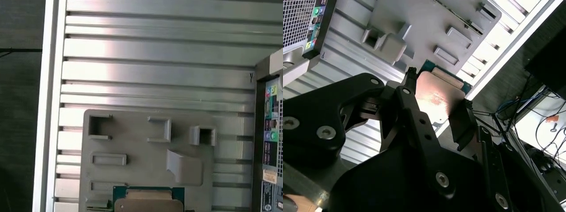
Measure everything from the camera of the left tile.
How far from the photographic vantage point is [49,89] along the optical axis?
41.9 centimetres

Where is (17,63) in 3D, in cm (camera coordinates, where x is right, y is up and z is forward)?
(-65.1, 22.4, 128.4)

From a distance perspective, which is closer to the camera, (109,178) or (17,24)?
(109,178)

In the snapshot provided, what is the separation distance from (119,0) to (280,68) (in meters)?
0.277

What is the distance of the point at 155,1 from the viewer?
0.438 metres

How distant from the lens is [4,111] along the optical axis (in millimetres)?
1251

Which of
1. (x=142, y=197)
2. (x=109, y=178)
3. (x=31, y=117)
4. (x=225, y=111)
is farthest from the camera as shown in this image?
(x=31, y=117)

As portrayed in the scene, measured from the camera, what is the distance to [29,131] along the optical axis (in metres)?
1.238

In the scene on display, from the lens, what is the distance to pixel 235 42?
433 millimetres

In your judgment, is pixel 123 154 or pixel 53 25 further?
pixel 53 25

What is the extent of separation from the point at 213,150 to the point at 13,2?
137.2 centimetres

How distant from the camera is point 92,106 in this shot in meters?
0.417

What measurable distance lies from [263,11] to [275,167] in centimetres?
26.5

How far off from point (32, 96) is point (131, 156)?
40.62 inches

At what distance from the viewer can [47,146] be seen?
16.11 inches

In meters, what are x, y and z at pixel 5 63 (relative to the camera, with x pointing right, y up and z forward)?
(-0.718, 0.222, 1.283)

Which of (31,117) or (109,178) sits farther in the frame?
(31,117)

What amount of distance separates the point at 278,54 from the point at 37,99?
1.168 meters

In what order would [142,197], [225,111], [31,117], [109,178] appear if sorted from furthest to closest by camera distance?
[31,117] → [225,111] → [109,178] → [142,197]

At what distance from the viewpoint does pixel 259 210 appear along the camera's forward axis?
38.6 cm

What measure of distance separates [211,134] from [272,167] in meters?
0.101

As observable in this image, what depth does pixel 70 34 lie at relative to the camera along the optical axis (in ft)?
1.413

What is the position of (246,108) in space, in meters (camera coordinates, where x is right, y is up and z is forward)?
(0.178, -0.006, 0.421)
